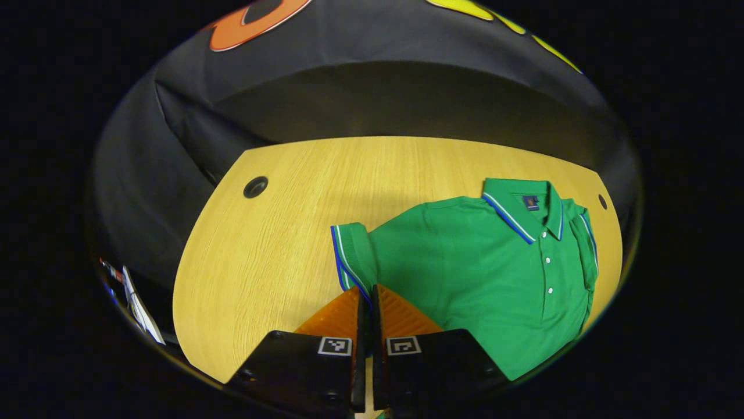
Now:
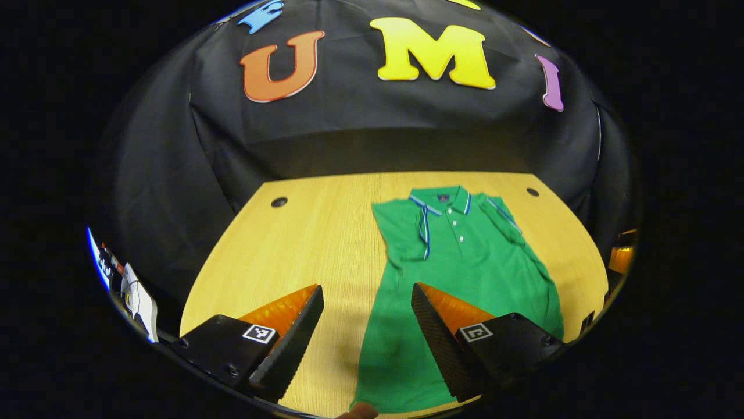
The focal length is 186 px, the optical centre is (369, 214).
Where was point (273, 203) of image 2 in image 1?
[248, 190]
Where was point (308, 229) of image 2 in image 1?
[298, 251]
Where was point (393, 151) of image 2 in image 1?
[453, 105]
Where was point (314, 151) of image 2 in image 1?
[311, 99]
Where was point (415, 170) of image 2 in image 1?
[482, 139]
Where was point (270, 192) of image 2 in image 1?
[251, 167]
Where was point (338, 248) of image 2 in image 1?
hidden
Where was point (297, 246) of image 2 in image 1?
[280, 288]
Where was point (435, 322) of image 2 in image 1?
on the gripper
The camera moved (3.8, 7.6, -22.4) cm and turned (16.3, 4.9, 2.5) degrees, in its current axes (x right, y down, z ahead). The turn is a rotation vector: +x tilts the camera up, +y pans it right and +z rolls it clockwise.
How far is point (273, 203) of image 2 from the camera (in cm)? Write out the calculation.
Same point in image 1: (248, 190)
Lens distortion: too large to triangulate
Depth by eye ~ 51.1 cm
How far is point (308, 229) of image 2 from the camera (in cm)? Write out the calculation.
Same point in image 1: (298, 251)
Lens distortion: too large to triangulate
Depth by eye ~ 41.2 cm
